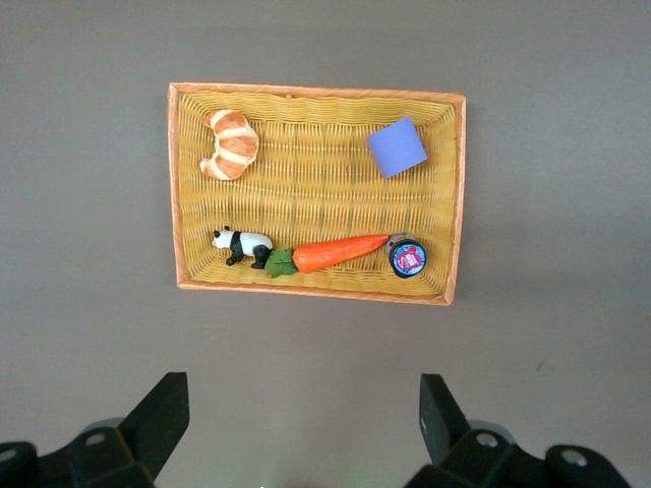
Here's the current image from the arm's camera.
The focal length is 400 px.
the depth at the point at (309, 426)? Don't use digits.
sixty-six centimetres
the depth at the point at (546, 50)? Don't use digits.
fifty-five centimetres
the depth at the point at (401, 80)? Don't use digits.
fifty-seven centimetres
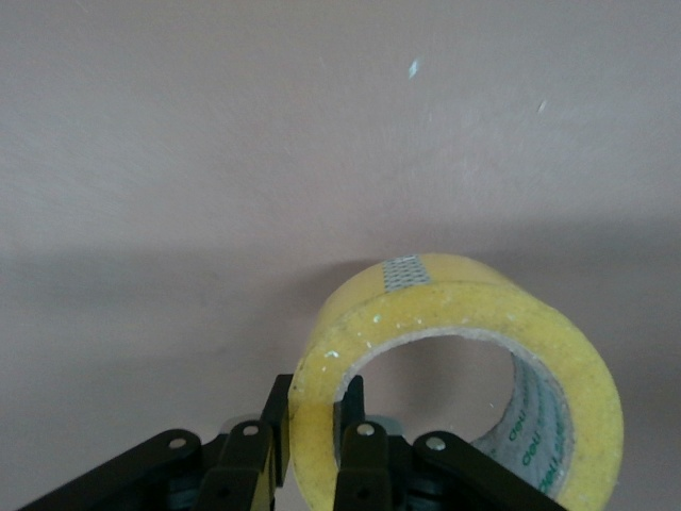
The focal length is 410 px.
the depth at the point at (155, 110)? Don't use digits.
twenty-two centimetres
the depth at the point at (623, 231)? Don't use digits.
twenty-four centimetres
the depth at the point at (39, 166)? Don't use digits.
twenty-one centimetres
